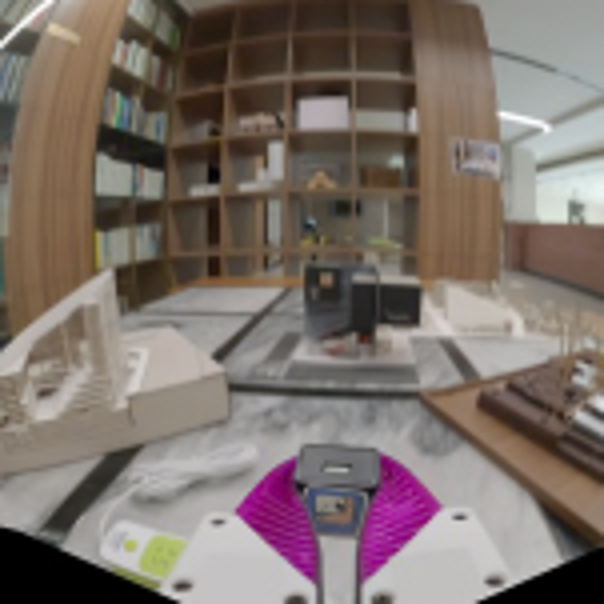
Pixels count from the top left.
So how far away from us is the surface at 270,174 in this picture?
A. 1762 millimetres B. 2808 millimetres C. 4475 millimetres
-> B
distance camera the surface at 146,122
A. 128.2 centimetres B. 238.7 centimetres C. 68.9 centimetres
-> B
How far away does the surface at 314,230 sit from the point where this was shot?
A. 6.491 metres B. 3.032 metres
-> A
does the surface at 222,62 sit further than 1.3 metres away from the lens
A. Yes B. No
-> A
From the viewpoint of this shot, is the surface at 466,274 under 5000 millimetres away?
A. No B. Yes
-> B
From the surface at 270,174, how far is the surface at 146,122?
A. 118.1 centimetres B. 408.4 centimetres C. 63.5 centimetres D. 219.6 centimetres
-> A
